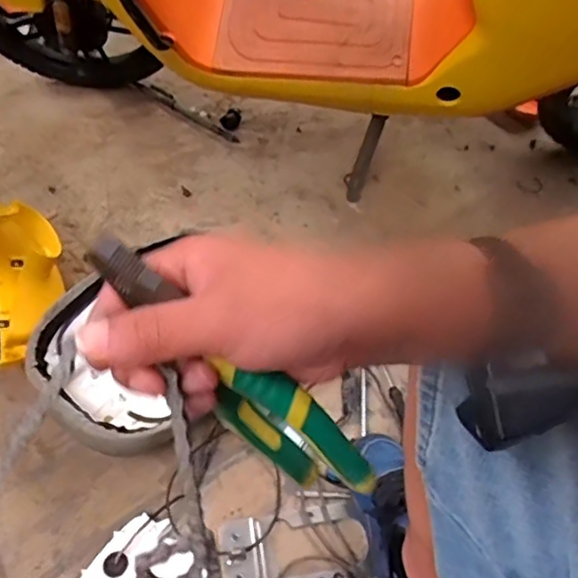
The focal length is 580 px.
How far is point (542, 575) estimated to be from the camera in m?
0.36

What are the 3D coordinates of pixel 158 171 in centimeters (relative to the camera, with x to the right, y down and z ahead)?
(-27.7, -24.9, 124.0)

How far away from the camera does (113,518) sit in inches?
30.49

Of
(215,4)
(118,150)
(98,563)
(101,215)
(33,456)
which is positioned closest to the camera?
(98,563)

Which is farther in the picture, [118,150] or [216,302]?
[118,150]

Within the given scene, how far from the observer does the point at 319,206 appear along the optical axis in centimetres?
126.0

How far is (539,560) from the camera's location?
1.181ft

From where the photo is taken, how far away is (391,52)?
1.12 m

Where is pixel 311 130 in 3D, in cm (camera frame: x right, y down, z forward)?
(5.6, -39.5, 144.6)

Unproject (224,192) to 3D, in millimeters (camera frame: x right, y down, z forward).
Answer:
(-128, -194, 1173)

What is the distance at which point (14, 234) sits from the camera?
1028mm

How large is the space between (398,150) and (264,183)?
1.287ft

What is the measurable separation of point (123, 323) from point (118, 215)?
3.139 ft

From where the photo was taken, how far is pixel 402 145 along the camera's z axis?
4.736 ft

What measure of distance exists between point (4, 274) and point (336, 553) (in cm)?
70.7

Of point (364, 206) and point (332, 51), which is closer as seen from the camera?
point (332, 51)

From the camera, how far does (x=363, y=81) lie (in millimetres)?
1145

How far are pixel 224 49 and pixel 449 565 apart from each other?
36.95 inches

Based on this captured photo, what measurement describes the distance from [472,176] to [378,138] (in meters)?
0.29

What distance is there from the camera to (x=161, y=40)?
37.07 inches

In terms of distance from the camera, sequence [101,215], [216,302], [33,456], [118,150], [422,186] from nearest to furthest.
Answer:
[216,302], [33,456], [101,215], [118,150], [422,186]

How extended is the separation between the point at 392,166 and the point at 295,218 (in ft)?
1.10

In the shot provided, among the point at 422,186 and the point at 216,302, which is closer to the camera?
the point at 216,302
